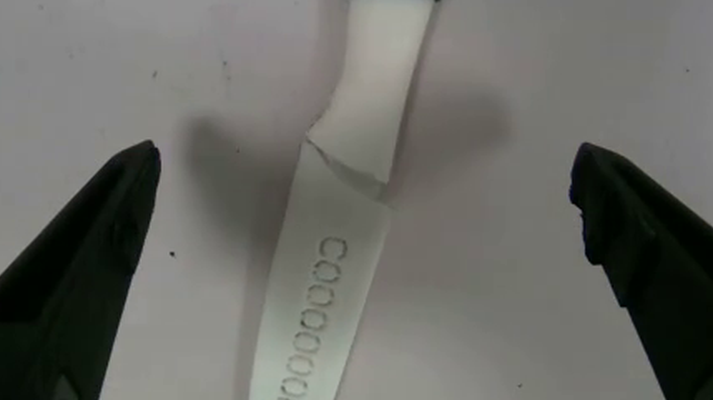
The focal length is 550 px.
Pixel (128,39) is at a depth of 13.1 centimeters.
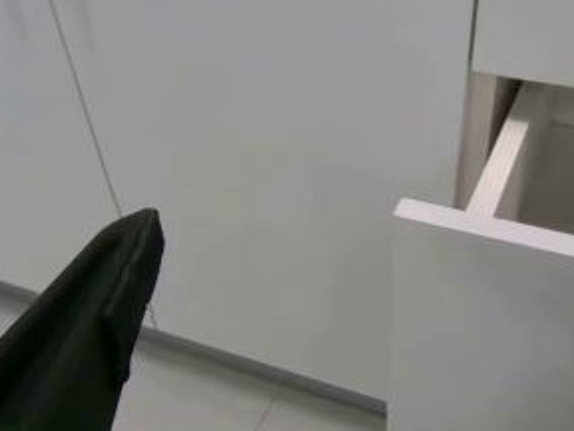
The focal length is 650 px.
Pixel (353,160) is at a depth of 56.5 centimeters.
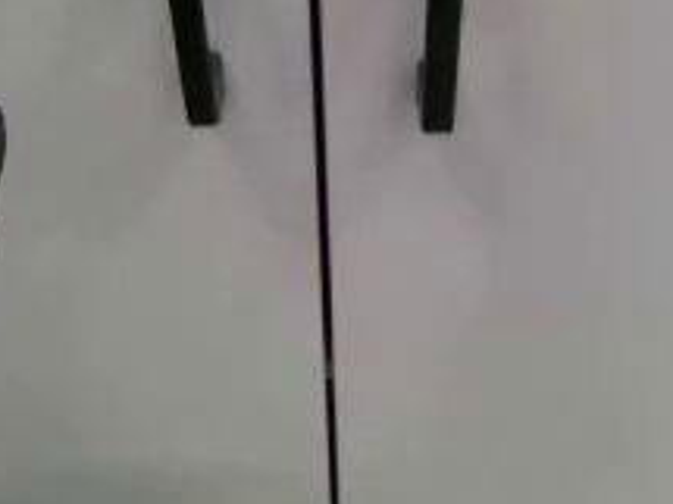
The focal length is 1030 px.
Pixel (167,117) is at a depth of 34.2 centimeters.
